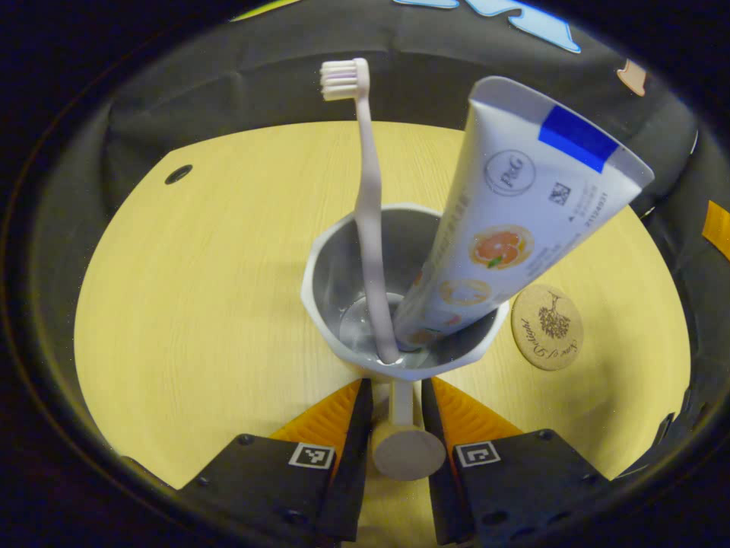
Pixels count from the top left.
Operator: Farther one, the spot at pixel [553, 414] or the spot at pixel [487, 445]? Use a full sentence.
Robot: As for the spot at pixel [553, 414] and the spot at pixel [487, 445], the farther away is the spot at pixel [553, 414].
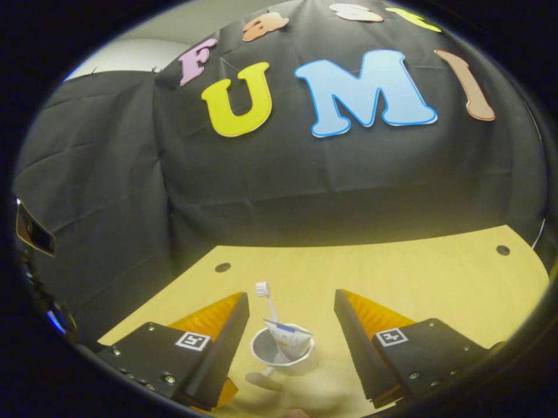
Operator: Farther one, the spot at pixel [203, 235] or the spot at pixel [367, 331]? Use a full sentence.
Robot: As for the spot at pixel [203, 235] and the spot at pixel [367, 331], the farther away is the spot at pixel [203, 235].
